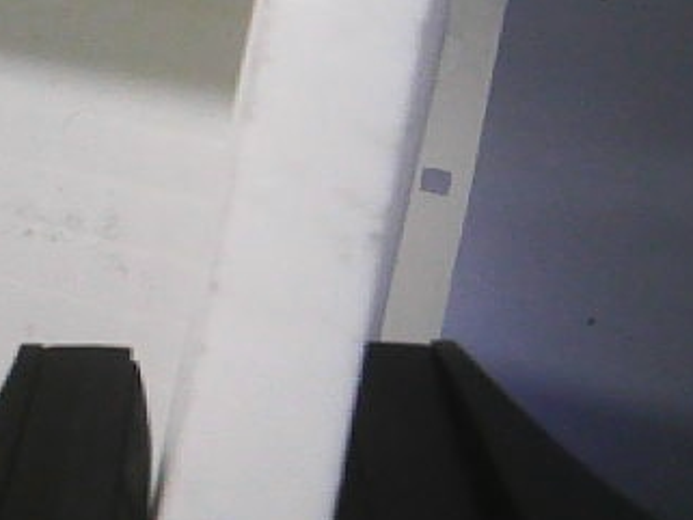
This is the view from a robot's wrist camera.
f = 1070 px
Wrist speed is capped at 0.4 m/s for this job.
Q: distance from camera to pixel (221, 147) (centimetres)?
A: 33.8 cm
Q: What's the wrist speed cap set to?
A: 0.4 m/s
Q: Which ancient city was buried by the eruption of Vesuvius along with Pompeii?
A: Herculaneum was buried along with Pompeii in 79 AD.
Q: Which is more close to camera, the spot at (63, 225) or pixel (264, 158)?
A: pixel (264, 158)
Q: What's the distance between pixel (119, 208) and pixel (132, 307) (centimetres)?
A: 3.3 cm
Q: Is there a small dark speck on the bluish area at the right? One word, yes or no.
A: Yes
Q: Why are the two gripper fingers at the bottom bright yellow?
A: They aren't yellow, the gripper fingers are black.
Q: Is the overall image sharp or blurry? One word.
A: Blurry
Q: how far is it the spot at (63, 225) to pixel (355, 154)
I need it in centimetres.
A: 24.5 cm
